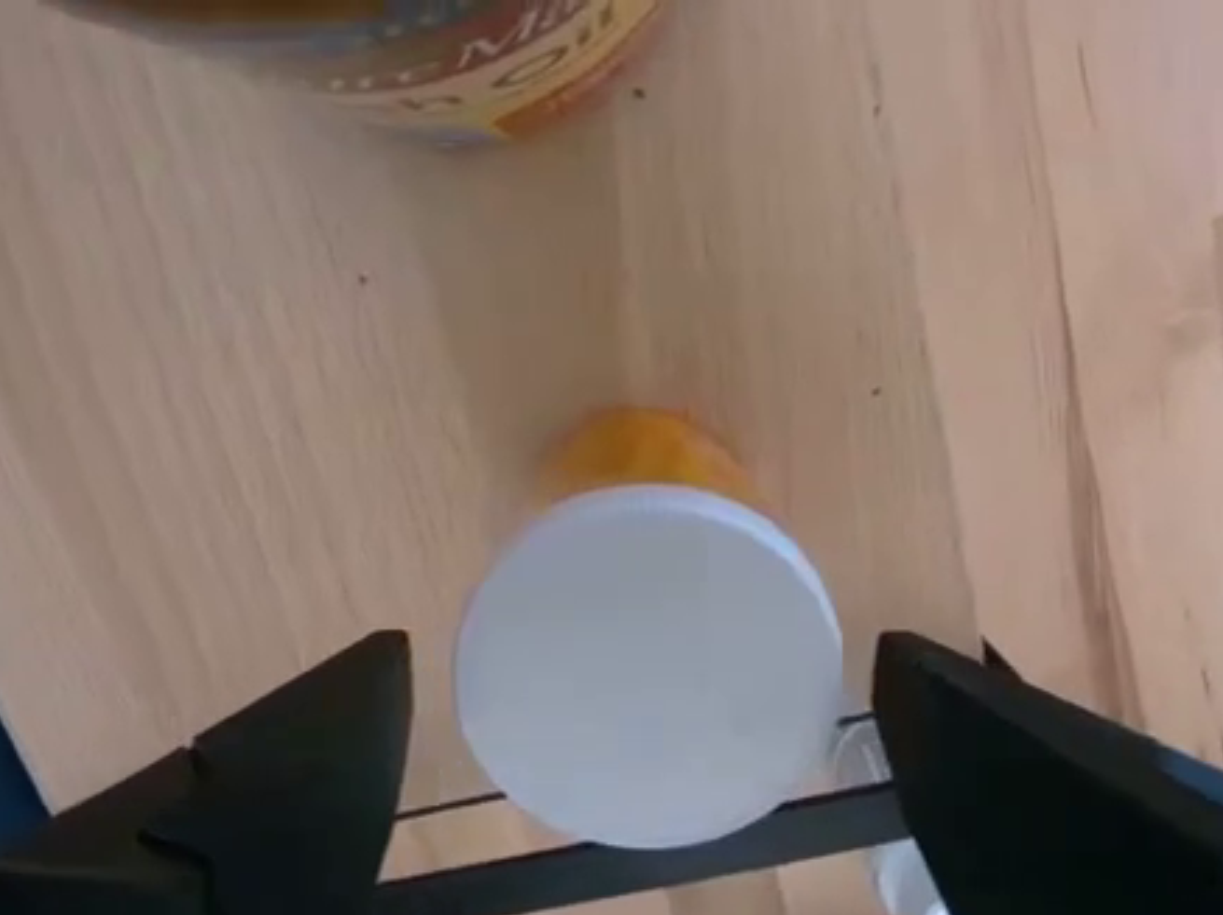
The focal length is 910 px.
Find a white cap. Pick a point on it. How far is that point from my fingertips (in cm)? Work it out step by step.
Where the fingertips would meet: at (655, 664), depth ≈ 10.9 cm
White cap: at (650, 630), depth ≈ 10.0 cm
Ahead = object depth - fingertip depth = 10.0 - 10.9 = -0.9 cm
Right of the fingertips ≈ -0.1 cm
Down from the fingertips ≈ -0.5 cm
Total distance = √(ahead² + right² + down²) = √((-0.9)² + (-0.1)² + (-0.5)²) = 1.0 cm
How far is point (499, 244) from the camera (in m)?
0.15
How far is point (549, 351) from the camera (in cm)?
15.4
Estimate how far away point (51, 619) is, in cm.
17.7
